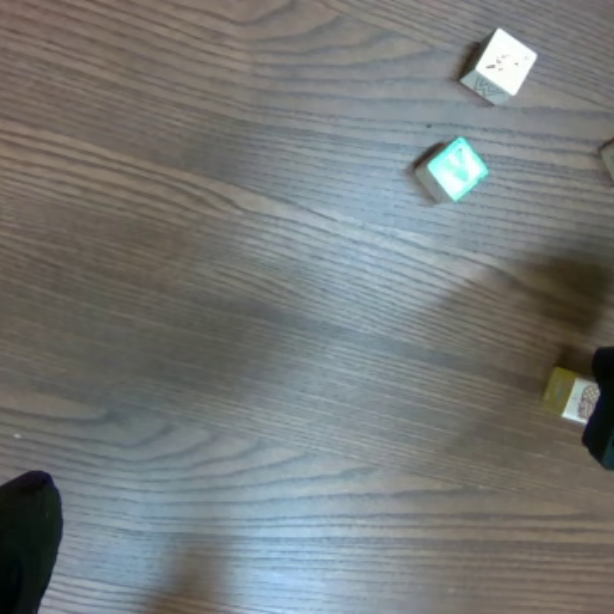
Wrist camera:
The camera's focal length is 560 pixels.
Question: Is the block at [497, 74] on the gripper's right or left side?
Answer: Right for the block at [497, 74].

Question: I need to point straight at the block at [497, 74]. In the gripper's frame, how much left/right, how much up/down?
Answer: Move 9.5 centimeters to the right and 5.2 centimeters up.

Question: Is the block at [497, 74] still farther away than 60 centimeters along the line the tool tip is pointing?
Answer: no

